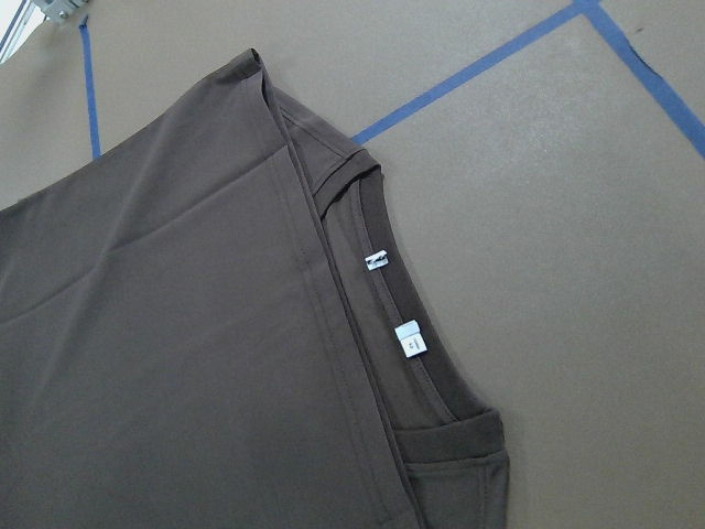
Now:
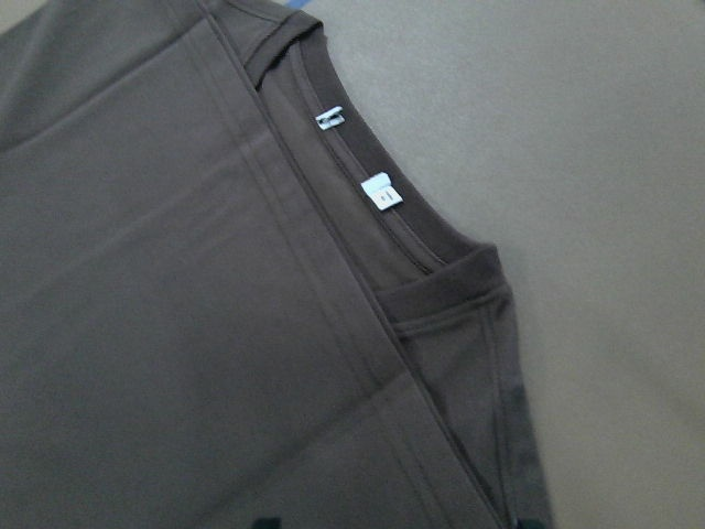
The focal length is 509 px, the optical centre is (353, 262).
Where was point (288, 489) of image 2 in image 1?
out of view
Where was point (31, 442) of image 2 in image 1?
[133, 497]
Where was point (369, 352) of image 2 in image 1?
[384, 484]
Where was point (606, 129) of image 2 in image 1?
[618, 312]
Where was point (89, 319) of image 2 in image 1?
[180, 404]
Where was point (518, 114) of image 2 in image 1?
[539, 282]
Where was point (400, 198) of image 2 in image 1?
[425, 348]
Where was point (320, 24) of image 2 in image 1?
[378, 166]
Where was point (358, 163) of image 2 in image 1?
[395, 307]
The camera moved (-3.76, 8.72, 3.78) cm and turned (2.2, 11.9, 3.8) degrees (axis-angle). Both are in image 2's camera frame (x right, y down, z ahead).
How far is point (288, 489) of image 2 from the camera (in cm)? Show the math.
Same point in image 1: out of view, so can't triangulate
Depth by eye ≈ 21.2 cm
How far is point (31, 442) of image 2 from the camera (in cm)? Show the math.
Same point in image 1: (133, 497)
Lens distortion: small
Without the rotation = (133, 497) rotated by (-2.2, -11.9, -3.8) degrees = (7, 572)
Parallax in y = 572 − 442 = 130 px
Pixels from centre = 572 − 262 = 310 px
Depth = (focal length × move down − pixels from centre × move ahead) ÷ parallax = (509 × 8.72 − 310 × 3.78) ÷ 130 = (4438.48 − 1171.8) ÷ 130 = 3266.68 ÷ 130 = 25.1 cm
